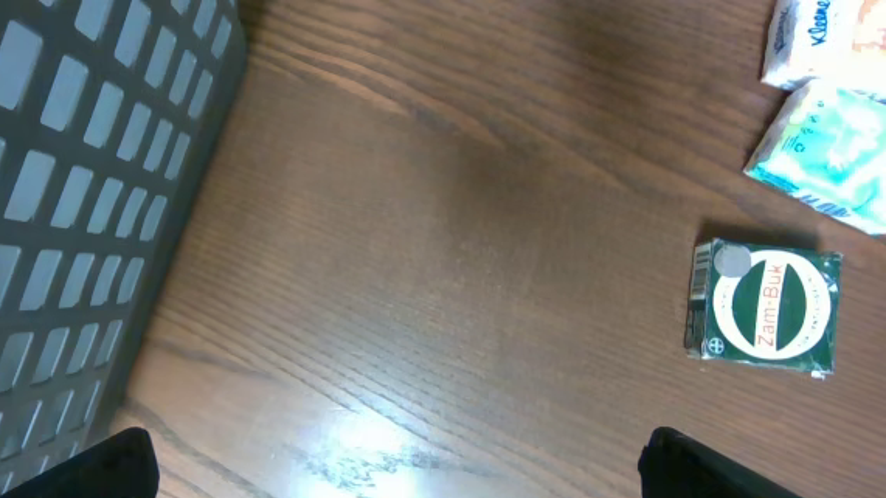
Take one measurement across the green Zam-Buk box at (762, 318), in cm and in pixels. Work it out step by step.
Real size: about 6.1 cm
Edges: (757, 366), (771, 247)
Size in pixels = sqrt((771 - 757)^2 + (366 - 247)^2) = 120 px
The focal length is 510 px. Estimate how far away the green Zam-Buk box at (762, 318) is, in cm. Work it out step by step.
Depth = focal length * real size / size in pixels = 510 * 6.1 / 120 = 25.9 cm
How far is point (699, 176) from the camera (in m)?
0.286
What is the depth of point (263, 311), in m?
0.316
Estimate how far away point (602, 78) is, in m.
0.296
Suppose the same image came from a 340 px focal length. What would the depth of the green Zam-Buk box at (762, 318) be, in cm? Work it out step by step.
Depth = focal length * real size / size in pixels = 340 * 6.1 / 120 = 17.3 cm
